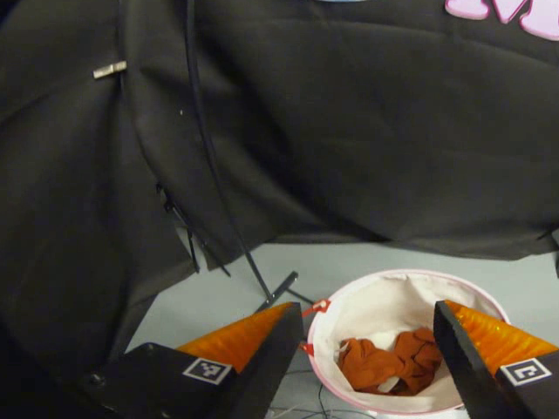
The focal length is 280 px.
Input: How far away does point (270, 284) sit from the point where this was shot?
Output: approximately 1096 mm
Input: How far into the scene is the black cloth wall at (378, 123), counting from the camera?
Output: approximately 650 mm
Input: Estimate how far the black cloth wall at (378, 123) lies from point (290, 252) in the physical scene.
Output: approximately 733 mm
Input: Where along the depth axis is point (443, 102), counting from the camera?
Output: approximately 548 mm
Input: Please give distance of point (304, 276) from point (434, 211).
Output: approximately 578 mm
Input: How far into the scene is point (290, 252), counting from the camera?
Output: approximately 1183 mm
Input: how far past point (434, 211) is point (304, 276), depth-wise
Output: approximately 269 mm
